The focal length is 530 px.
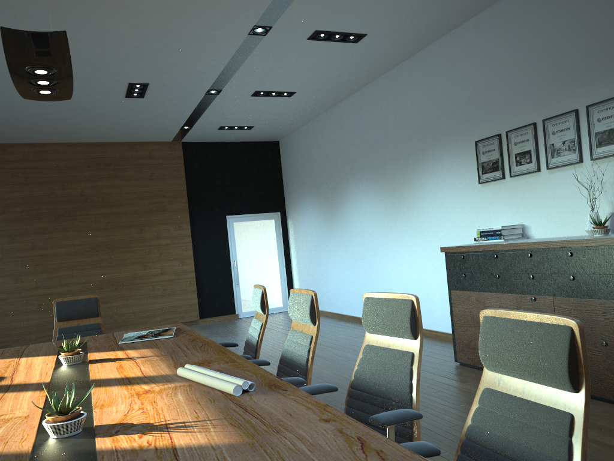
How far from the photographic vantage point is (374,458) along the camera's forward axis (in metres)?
1.43

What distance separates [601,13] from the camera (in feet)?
14.7

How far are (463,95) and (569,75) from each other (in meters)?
1.44

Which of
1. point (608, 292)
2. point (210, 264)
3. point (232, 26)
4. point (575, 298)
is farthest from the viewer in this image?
point (210, 264)

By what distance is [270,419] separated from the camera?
72.5 inches

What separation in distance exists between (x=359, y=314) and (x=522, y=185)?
4.13m

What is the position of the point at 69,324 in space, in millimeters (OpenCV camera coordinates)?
(-2166, 631, 4840)

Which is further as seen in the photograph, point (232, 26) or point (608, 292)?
point (232, 26)

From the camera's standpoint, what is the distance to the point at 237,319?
11.1 metres

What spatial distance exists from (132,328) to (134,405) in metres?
8.49

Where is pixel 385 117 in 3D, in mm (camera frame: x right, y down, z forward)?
(1129, -1986, 7667)

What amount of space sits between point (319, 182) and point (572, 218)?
18.3 feet

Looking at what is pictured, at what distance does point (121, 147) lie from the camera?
1022 cm

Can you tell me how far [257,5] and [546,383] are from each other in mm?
4638

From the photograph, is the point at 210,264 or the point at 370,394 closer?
the point at 370,394

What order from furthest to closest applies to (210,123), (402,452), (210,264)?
1. (210,264)
2. (210,123)
3. (402,452)

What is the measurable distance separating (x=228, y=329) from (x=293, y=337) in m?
6.61

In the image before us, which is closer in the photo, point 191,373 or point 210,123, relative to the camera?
point 191,373

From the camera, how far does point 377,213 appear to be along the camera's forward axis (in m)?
8.12

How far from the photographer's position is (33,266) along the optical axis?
378 inches

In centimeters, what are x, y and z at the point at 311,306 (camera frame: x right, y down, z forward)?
(3, 30, 308)

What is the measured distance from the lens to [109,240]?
10.1m

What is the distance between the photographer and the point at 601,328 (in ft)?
12.9
